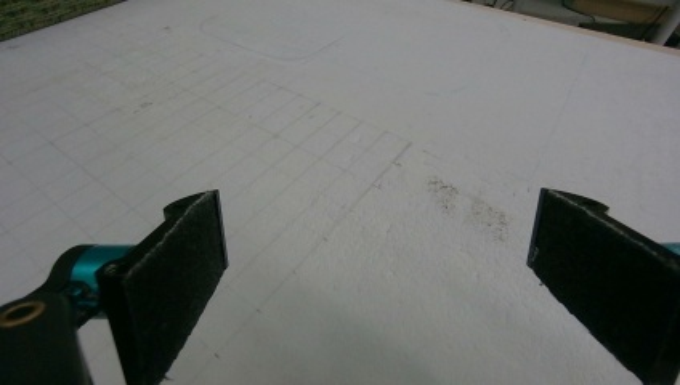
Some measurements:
range the point at (82, 222) to the counter @ (361, 97):
19.9 cm
greater camera distance (the point at (143, 318), the point at (358, 79)):
The point at (358, 79)
farther target (the counter @ (361, 97), the point at (651, 289)):
The counter @ (361, 97)
dist the point at (358, 79) to the point at (143, 318):
26.1 cm
distance camera to the point at (82, 222):
18.7 cm
shallower of the point at (308, 79) and the point at (106, 223):
The point at (106, 223)
